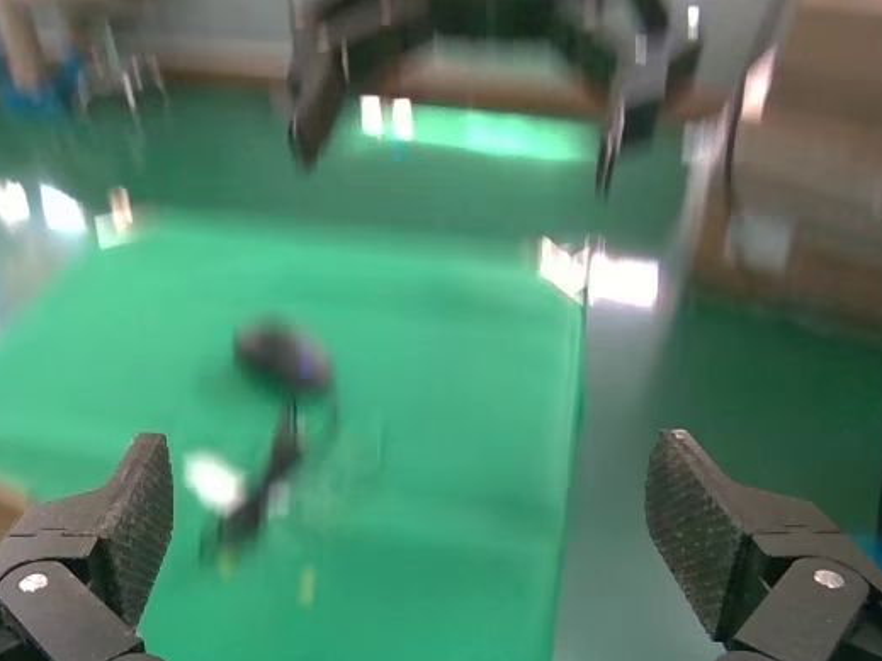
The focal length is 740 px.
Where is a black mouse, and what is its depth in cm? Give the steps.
Pixel: (276, 350)
Edge pixels: (273, 383), (297, 331)
Apparent size = sqrt((297 - 273)^2 + (383 - 331)^2) = 57 px
True size ≈ 5.2 cm
Depth = focal length * true size / apparent size = 740 * 5.2 / 57 = 67.5 cm
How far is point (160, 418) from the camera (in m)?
0.61
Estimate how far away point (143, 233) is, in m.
0.80
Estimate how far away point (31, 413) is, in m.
0.62
